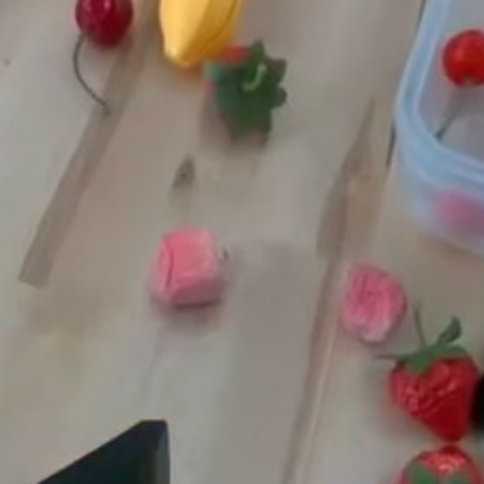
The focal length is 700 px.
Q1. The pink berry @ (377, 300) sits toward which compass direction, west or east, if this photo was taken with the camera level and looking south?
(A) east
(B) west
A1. B

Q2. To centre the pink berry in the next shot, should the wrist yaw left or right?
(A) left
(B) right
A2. B

